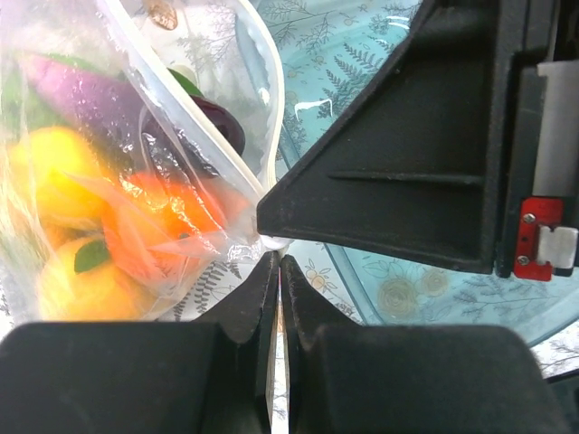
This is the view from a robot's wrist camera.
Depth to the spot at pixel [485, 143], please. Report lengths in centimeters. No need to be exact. Roughly 9 cm.
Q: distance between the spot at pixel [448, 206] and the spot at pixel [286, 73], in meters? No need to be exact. About 0.29 m, straight-line.
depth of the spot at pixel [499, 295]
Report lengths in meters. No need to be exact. It's 0.35 m away.
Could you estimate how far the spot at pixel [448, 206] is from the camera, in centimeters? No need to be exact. It's roughly 10 cm from the lens.
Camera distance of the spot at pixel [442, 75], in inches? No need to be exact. Approximately 4 in.
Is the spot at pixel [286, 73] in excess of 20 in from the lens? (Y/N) N
